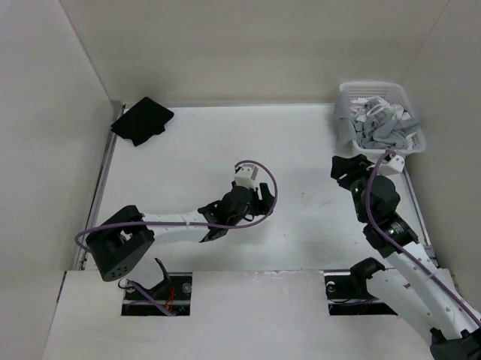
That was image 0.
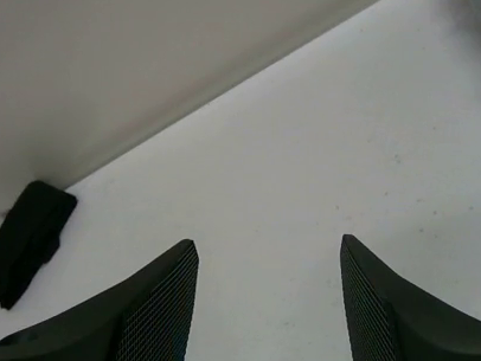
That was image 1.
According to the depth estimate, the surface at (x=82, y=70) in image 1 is 71.0 cm from the camera.
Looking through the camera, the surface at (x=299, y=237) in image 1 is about 47.6 cm away.
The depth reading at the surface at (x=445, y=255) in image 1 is 37.0 cm.
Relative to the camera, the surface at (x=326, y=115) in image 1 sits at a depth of 53.6 cm.
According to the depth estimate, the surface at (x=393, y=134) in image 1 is 46.1 cm from the camera.
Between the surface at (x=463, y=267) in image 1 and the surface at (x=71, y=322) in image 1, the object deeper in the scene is the surface at (x=463, y=267) in image 1.
